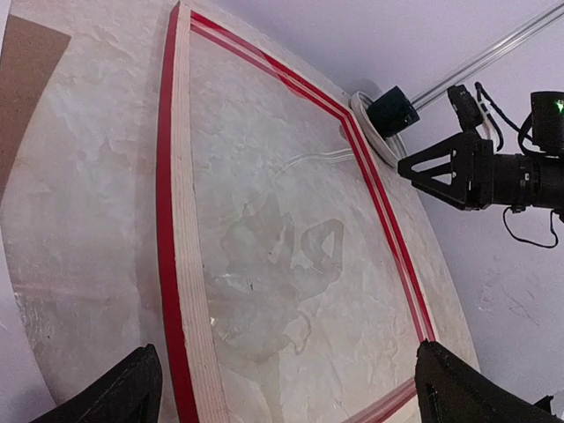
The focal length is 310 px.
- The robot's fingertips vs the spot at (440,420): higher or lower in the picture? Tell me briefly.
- In the picture, the robot's fingertips appear higher than the spot at (440,420).
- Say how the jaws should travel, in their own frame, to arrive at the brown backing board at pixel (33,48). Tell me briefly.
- Looks like 16.5 centimeters left, 12.4 centimeters up and 11.0 centimeters forward.
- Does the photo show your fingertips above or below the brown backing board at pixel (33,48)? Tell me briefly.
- In the photo, the fingertips are below the brown backing board at pixel (33,48).
